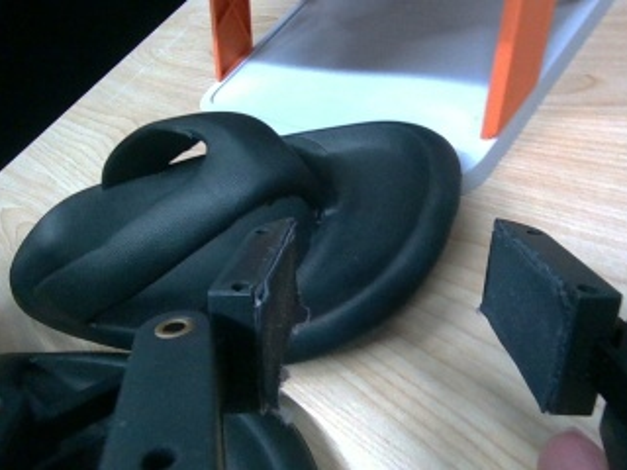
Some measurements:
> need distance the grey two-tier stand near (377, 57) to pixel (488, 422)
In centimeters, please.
Best guess: 21.5 cm.
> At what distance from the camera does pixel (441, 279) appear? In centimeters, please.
Estimated at 16.6 cm.
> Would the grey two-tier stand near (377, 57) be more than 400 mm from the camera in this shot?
No.
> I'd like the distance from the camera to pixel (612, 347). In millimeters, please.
Looks like 67 mm.
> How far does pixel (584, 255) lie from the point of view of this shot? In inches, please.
Estimated at 5.6 in.
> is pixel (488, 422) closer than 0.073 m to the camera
No.
